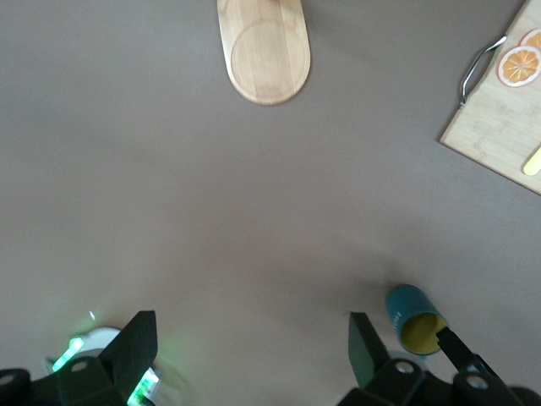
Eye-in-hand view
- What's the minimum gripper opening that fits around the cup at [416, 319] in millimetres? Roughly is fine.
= 75
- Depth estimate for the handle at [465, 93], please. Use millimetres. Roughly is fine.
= 516
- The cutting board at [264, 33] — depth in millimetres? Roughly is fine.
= 517
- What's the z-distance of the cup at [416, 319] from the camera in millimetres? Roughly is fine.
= 549
